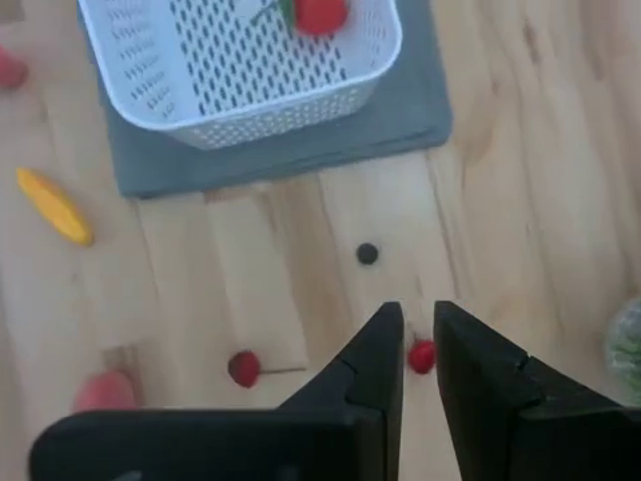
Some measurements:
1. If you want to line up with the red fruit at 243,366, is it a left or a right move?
Left
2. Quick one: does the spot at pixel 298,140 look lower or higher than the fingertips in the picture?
Higher
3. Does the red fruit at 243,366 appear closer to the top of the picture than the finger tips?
No
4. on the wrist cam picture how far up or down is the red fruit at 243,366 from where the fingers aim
Down: 11.7 centimeters
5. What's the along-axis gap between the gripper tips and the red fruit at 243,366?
13.6 centimeters
